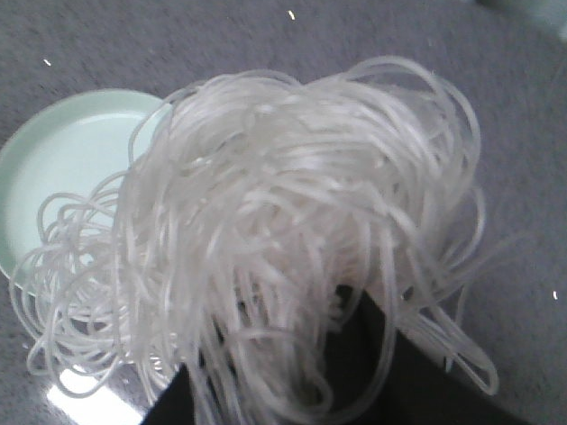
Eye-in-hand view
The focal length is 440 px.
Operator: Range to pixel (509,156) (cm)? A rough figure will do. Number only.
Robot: 39
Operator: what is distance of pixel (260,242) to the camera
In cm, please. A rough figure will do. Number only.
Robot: 10
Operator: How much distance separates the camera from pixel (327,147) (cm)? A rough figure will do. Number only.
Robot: 11
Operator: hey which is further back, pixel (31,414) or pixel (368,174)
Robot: pixel (31,414)
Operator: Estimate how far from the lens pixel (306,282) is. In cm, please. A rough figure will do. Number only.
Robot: 10
